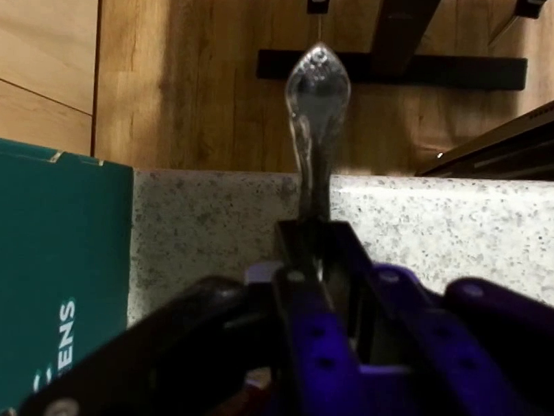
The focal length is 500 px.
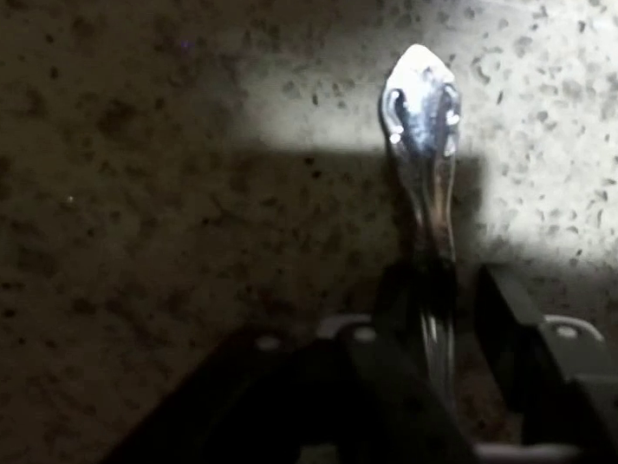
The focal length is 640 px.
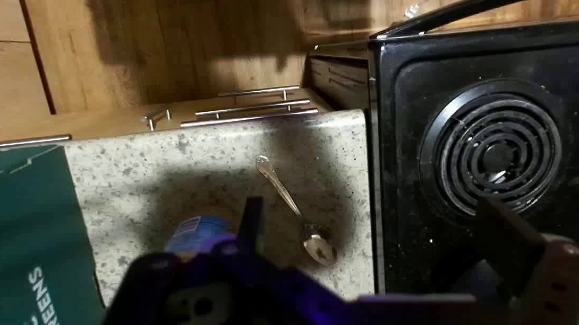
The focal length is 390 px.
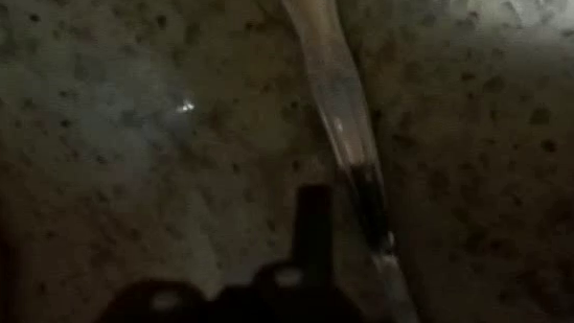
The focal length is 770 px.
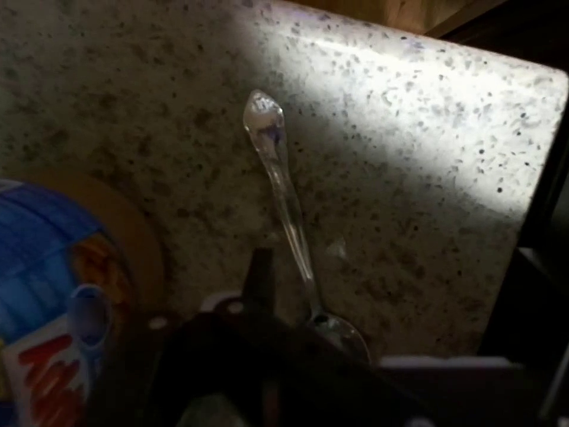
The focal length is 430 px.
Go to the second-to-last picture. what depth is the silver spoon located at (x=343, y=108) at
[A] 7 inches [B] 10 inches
A
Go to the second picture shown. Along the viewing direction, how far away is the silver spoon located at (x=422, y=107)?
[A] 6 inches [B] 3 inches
A
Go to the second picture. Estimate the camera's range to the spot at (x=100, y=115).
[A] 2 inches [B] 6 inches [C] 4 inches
B
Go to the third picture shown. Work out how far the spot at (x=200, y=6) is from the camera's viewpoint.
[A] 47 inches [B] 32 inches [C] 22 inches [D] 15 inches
A
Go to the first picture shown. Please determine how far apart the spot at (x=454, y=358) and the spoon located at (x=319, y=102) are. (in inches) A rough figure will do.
4 inches.
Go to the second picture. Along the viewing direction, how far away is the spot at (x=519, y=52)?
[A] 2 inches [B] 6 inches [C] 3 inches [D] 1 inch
B
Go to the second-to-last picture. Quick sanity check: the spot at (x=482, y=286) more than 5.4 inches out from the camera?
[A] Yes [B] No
A
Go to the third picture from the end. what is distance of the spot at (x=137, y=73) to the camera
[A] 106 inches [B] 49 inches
B
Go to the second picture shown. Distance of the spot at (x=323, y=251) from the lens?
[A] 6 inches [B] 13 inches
A
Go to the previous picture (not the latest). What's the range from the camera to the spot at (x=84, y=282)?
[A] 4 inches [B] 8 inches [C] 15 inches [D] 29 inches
B
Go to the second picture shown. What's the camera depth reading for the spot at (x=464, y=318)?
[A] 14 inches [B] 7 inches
B
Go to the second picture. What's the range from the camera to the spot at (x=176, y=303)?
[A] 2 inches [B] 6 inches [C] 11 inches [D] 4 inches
B
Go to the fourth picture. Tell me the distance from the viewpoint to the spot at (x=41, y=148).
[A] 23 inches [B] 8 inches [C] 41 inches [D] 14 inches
B
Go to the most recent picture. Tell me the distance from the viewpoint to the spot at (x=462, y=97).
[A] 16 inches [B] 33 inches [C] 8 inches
C
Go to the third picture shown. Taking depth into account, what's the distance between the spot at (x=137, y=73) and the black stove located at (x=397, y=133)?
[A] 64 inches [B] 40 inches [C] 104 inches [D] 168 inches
B
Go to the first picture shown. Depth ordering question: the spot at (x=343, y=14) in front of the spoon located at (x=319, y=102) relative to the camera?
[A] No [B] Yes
A
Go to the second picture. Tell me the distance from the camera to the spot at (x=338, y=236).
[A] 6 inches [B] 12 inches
A
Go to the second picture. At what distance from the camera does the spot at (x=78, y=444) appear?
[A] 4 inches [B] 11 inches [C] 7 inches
C
